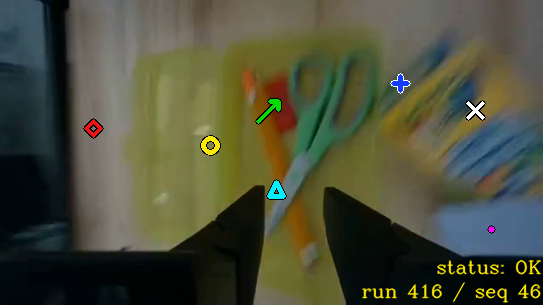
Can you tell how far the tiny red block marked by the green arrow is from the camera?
That's 25.4 cm.
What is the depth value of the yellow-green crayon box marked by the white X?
I'd estimate 17.3 cm.
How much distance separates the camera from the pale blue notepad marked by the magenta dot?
That's 17.2 cm.
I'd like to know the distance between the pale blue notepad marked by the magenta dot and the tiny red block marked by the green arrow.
It comes to 18.4 cm.
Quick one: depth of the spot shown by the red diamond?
That's 38.2 cm.
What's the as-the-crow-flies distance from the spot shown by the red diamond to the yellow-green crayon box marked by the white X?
Somewhere around 43.4 cm.
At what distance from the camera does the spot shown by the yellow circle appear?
Approximately 29.6 cm.
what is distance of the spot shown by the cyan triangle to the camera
Roughly 26.3 cm.
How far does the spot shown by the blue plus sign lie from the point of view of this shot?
Approximately 21.3 cm.
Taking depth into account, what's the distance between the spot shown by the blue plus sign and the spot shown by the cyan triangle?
Close to 14.0 cm.
